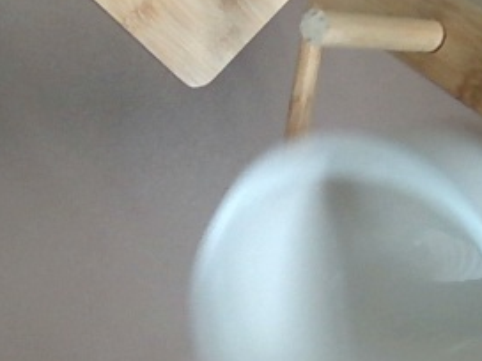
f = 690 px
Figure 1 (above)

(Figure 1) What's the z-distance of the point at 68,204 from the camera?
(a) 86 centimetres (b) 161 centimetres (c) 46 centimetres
(c) 46 centimetres
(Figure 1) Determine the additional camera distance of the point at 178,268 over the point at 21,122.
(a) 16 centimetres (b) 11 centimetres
(b) 11 centimetres
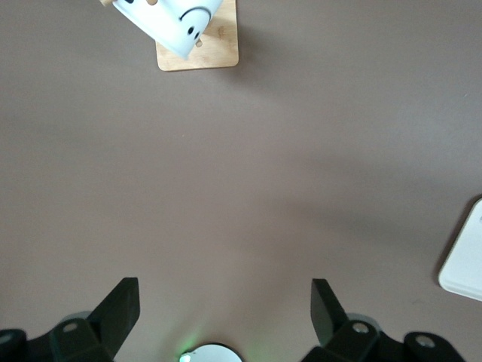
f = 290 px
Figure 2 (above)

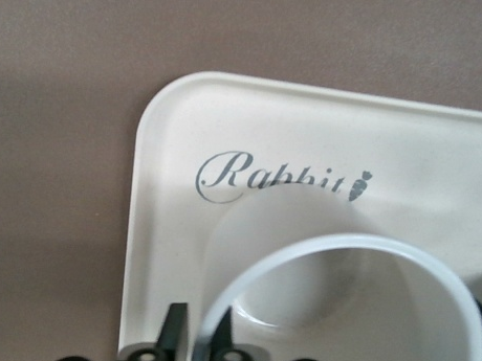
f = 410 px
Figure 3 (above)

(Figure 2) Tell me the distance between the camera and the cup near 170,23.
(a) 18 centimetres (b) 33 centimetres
(b) 33 centimetres
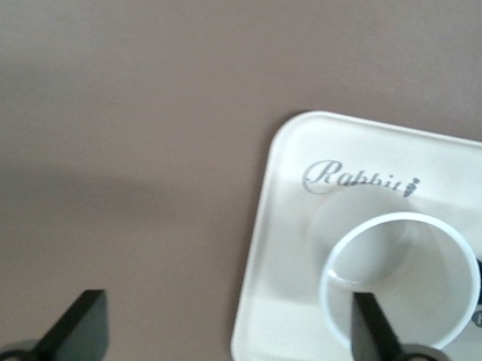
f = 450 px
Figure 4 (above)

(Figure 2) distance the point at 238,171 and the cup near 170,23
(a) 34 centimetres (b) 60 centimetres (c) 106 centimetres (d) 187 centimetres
(a) 34 centimetres
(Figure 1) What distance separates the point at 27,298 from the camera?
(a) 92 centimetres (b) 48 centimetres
(b) 48 centimetres
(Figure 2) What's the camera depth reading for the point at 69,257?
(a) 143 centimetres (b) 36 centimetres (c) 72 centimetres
(c) 72 centimetres
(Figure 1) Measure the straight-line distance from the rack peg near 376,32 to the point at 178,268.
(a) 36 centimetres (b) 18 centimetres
(a) 36 centimetres
